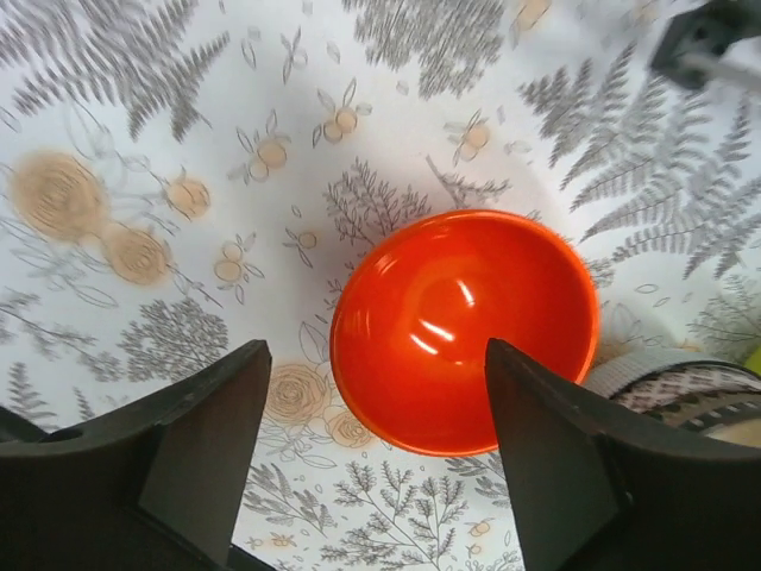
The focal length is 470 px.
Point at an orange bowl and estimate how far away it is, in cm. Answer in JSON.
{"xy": [464, 278], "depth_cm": 21.0}
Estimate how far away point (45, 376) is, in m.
0.240
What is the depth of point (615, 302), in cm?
25.5
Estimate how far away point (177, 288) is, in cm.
22.9
